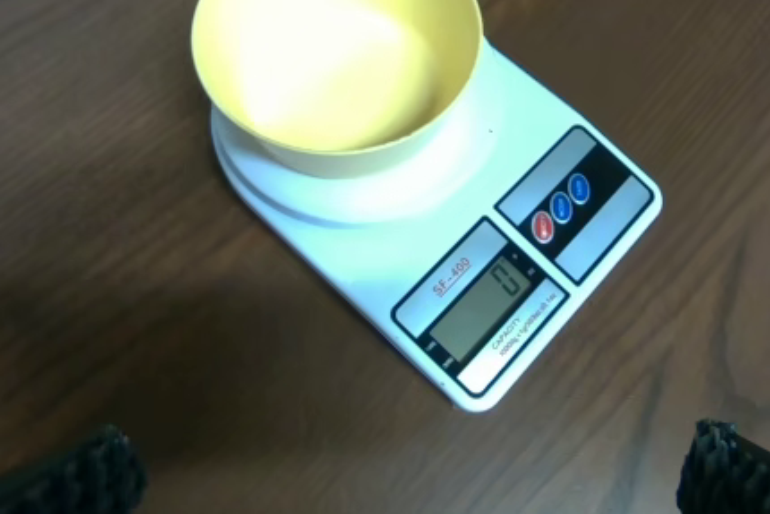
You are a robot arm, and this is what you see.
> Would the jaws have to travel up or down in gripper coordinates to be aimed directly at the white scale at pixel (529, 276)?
Down.
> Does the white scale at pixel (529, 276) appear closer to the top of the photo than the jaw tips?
Yes.
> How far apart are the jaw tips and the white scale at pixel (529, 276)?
7.4in.
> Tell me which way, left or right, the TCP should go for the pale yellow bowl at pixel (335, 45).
Left.
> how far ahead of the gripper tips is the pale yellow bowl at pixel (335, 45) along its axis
9.0in.
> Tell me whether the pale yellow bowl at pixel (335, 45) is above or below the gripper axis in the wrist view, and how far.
1.6in up.
